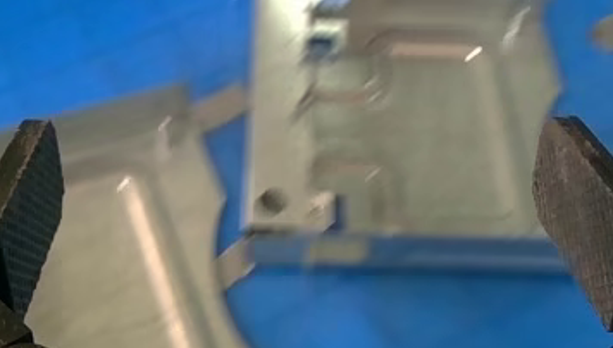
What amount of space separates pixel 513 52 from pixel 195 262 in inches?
5.04

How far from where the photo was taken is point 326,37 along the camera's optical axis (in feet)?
0.800

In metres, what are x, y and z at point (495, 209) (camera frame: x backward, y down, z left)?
(-0.223, 0.010, -0.054)

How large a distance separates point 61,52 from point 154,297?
10.0cm

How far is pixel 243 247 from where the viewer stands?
0.719ft

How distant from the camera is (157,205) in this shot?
0.732 feet

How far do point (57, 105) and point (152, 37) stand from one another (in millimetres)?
43

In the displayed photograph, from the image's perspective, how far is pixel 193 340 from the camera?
20.3cm

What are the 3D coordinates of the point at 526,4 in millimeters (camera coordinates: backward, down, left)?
(-260, -59, -75)

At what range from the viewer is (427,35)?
256 millimetres

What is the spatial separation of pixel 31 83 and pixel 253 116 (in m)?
0.086

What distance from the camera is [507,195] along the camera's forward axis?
226 millimetres

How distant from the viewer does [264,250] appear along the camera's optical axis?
214 mm

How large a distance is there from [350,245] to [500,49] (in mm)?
93

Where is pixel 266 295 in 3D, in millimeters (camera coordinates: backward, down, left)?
(-215, 33, 12)

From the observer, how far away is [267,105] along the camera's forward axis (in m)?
0.218

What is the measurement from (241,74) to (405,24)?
0.058 meters

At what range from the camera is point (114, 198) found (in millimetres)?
223
